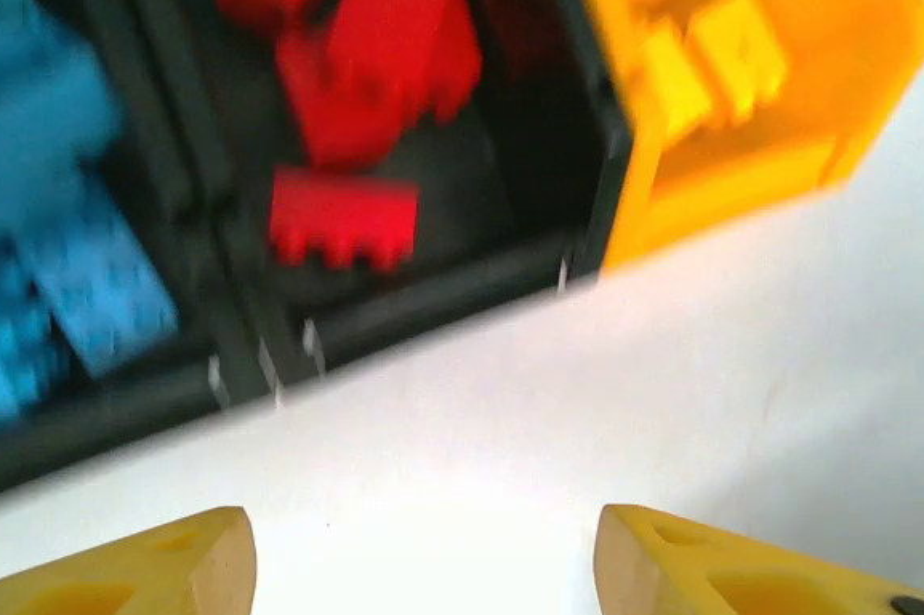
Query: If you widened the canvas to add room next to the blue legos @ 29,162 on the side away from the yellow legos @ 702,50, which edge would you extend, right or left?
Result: Left
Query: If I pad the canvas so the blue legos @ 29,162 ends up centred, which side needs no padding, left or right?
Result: Right
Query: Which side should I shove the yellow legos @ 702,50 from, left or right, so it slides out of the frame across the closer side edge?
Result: Left
